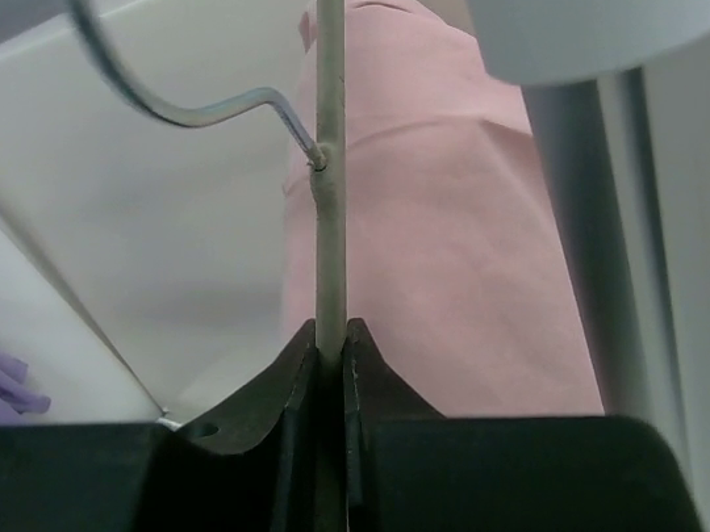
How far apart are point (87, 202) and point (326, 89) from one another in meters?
0.504

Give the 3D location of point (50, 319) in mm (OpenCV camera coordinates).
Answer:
(-419, 74, 710)

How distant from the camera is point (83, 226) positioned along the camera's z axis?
1.914 feet

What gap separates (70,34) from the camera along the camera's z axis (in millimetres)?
412

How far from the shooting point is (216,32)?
0.370 meters

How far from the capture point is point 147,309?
2.092 ft

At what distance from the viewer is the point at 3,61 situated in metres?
0.469

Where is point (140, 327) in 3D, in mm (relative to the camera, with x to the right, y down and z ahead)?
(-283, 81, 683)

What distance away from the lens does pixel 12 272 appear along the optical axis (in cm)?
66.9

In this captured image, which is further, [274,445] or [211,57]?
[211,57]

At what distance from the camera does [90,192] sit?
0.535 metres

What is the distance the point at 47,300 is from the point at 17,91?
0.324 m

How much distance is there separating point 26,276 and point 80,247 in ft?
0.435

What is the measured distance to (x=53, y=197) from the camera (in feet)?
1.892

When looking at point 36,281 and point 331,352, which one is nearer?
point 331,352

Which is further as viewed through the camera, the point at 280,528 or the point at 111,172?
the point at 111,172

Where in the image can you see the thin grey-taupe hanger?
(330, 141)

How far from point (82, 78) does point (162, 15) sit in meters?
0.113
